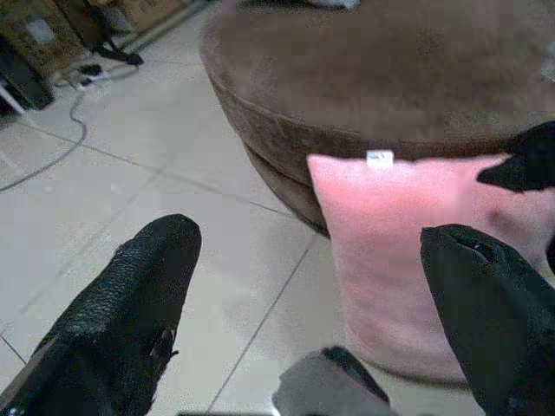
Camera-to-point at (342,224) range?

~44.1 cm

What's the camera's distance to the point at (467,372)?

~8.1 cm

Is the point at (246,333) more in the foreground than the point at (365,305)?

no

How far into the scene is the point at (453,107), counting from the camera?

~38.5 cm

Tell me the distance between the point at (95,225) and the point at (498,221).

~99.0 cm

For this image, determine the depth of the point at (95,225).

~99.8 cm

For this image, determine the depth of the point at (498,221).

~34.9 cm

